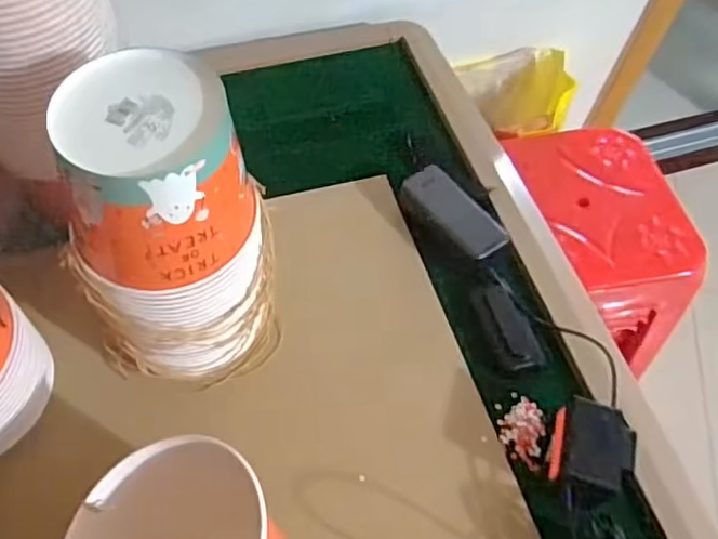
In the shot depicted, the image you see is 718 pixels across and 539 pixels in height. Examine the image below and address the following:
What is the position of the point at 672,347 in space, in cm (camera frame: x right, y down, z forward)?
(67.0, 16.4, 155.4)

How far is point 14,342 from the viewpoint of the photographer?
57.8cm

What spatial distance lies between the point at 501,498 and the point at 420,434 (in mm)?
90

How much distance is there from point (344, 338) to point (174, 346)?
194 millimetres

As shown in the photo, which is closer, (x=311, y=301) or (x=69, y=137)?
(x=69, y=137)

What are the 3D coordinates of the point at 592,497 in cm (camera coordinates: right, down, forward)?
(19.7, 19.4, 62.0)

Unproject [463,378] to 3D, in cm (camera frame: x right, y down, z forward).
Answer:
(10.4, 11.0, 70.8)

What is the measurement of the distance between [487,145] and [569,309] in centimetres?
23.9

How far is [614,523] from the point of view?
1.981ft

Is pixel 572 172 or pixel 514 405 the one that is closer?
pixel 514 405

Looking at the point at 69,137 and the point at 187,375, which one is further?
the point at 187,375

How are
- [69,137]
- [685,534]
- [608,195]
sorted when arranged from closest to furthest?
[69,137], [685,534], [608,195]

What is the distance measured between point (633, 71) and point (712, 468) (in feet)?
2.695

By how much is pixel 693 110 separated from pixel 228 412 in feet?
7.584

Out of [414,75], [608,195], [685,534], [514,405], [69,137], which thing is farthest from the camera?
[608,195]

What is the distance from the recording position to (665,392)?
1.502 meters

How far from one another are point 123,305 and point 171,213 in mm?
141

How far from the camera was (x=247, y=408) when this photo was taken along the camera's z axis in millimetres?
681

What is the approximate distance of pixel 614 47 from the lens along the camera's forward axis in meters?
1.338

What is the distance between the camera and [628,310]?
1135 millimetres

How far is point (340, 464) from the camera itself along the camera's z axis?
66.5 centimetres

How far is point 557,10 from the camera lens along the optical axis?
4.082ft

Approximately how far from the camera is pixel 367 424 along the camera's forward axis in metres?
0.681
